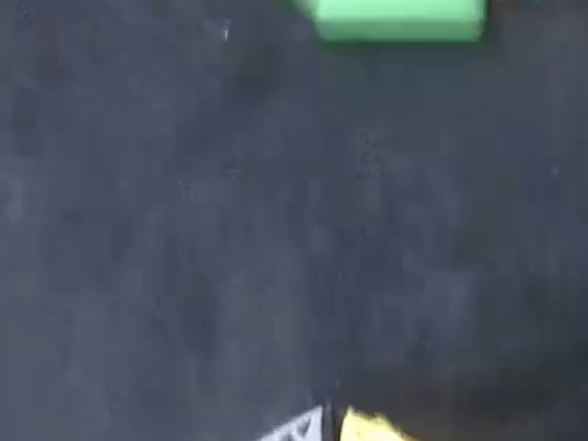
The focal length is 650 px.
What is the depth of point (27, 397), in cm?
13.2
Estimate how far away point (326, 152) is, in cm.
13.1
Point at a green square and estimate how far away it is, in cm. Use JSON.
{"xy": [387, 3], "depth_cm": 13.4}
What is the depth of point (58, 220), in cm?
13.3
